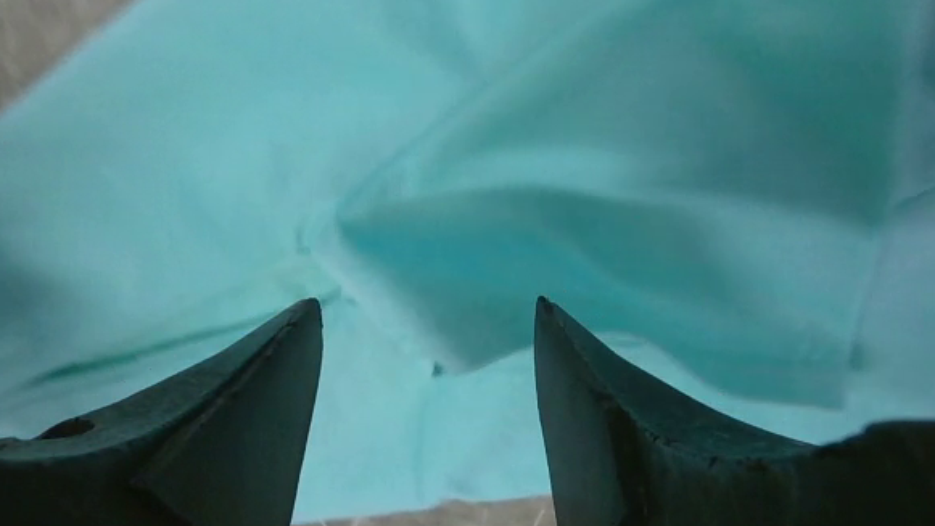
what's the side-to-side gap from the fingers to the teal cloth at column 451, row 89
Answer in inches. Right: 0.2 inches.
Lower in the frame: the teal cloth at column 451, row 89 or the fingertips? The fingertips.
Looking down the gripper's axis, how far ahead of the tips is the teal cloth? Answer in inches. ~2.9 inches.
